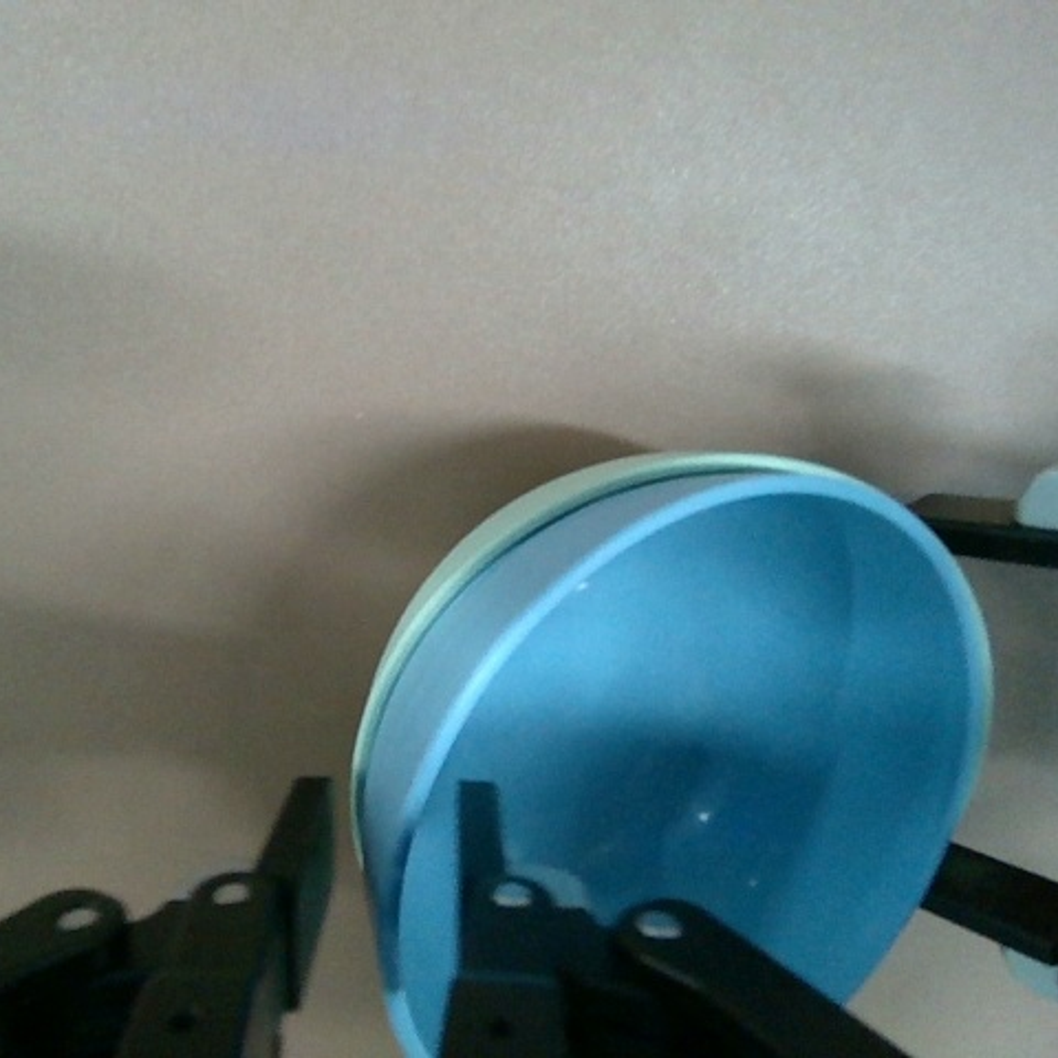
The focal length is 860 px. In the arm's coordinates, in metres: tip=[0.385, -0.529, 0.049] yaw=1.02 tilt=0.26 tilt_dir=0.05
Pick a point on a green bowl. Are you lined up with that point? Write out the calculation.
Green bowl: at (452, 576)
Going straight down, the gripper lands at: (394, 861)
Offset right in the image ≈ 0.015 m
Offset up in the image ≈ 0.052 m
Image right, in the arm's axes = (cos(yaw), sin(yaw)) = (cos(1.02), sin(1.02)) = (0.523, 0.852)
Image up, in the arm's axes = (-sin(yaw), cos(yaw)) = (-0.852, 0.523)
Move = offset right × image right + offset up × image up = 0.015 × (0.523, 0.852) + 0.052 × (-0.852, 0.523) = (-0.036, 0.040) m
Goal = tip + move = (0.385, -0.529) + (-0.036, 0.040) = (0.349, -0.489) m
Distance to move = √((-0.036)² + 0.040²) = 0.054 m
Lined up (within 0.02 m)? 0.054 ≥ 0.02, so no
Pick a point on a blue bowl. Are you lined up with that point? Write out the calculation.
Blue bowl: at (728, 728)
Going straight down, the gripper lands at: (394, 861)
Offset right in the image ≈ 0.088 m
Offset up in the image ≈ -0.001 m
Image right, in the arm's axes = (cos(yaw), sin(yaw)) = (cos(1.02), sin(1.02)) = (0.523, 0.852)
Image up, in the arm's axes = (-sin(yaw), cos(yaw)) = (-0.852, 0.523)
Move = offset right × image right + offset up × image up = 0.088 × (0.523, 0.852) + (-0.001) × (-0.852, 0.523) = (0.047, 0.074) m
Goal = tip + move = (0.385, -0.529) + (0.047, 0.074) = (0.432, -0.455) m
Distance to move = √(0.047² + 0.074²) = 0.088 m
Lined up (within 0.02 m)? 0.088 ≥ 0.02, so no
